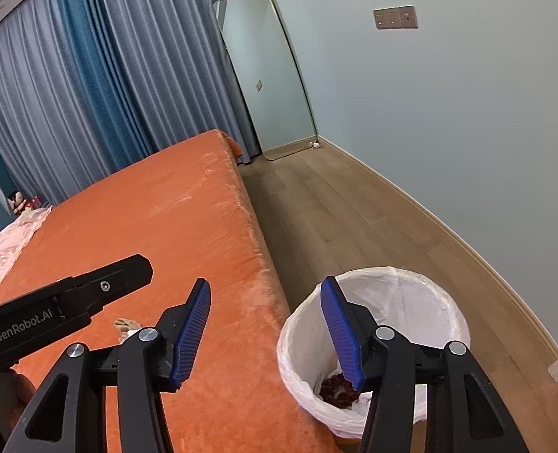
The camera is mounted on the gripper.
Prompt: How far apart are the wood floor located at (348, 211) and point (358, 232) in real space, point to point?
(a) 0.36 m
(b) 0.70 m
(c) 0.18 m
(d) 1.40 m
Response: (c) 0.18 m

Prompt: how far is point (315, 13) from the dark red scrap located at (337, 388) in real life
(a) 0.81 m
(b) 1.76 m
Response: (b) 1.76 m

Prompt: From the camera's point of view, which is nearer: point (56, 196) or the dark red scrap located at (337, 388)?
(a) the dark red scrap located at (337, 388)
(b) point (56, 196)
Response: (a) the dark red scrap located at (337, 388)

Prompt: In this picture, how far from the camera is the wood floor located at (348, 211)?
(a) 1.35 m
(b) 0.73 m
Response: (a) 1.35 m

Prompt: Which is further into the scene, point (114, 61) or point (256, 333)?
(a) point (256, 333)
(b) point (114, 61)
Response: (b) point (114, 61)

Prompt: Now determine: point (358, 232) or point (313, 139), which is farther from the camera?
(a) point (313, 139)
(b) point (358, 232)
Response: (a) point (313, 139)

Prompt: Guess how far point (315, 13) is from the lens.
(a) 0.75 m
(b) 1.17 m
Response: (b) 1.17 m

Prompt: depth of point (344, 152)
(a) 0.20 m
(b) 1.76 m
(c) 0.85 m
(d) 0.41 m
Response: (b) 1.76 m

